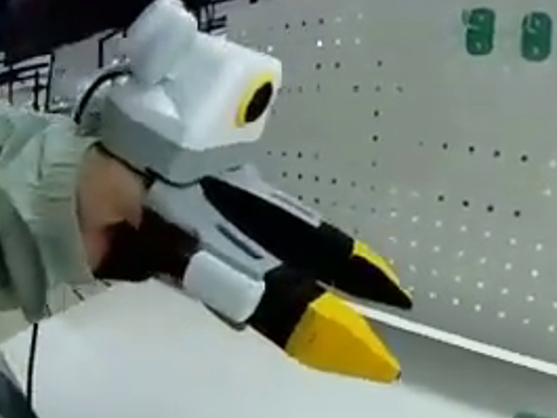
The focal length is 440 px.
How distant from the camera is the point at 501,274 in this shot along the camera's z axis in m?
0.371

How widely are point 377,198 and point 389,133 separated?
2.75 inches

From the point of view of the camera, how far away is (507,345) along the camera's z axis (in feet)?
1.240

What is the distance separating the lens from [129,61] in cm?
18.7

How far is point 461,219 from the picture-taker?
39.1 cm

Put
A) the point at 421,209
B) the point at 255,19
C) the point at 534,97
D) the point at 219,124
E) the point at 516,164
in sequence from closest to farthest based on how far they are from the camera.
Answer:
the point at 219,124
the point at 534,97
the point at 516,164
the point at 421,209
the point at 255,19

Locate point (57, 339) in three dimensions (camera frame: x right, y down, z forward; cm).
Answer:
(-29.6, 14.2, 51.0)

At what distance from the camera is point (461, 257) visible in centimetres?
39.8

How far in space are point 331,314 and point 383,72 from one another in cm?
31.6

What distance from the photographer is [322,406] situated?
35.1cm

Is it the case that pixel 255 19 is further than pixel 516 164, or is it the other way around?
pixel 255 19

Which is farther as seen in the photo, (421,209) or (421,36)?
(421,209)

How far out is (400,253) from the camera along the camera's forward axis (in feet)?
1.464

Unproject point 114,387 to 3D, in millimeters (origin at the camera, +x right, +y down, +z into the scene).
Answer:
(-176, 163, 405)

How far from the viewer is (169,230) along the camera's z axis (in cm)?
18.1

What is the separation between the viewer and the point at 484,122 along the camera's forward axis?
14.08 inches

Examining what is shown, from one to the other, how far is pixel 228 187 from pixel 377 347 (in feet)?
0.360

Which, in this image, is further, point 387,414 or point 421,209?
point 421,209

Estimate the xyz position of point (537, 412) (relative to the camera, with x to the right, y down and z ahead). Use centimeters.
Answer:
(21.2, 17.0, 29.8)

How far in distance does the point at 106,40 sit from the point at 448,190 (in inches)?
249.44

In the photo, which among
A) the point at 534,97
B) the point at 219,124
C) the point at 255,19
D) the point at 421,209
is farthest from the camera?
the point at 255,19
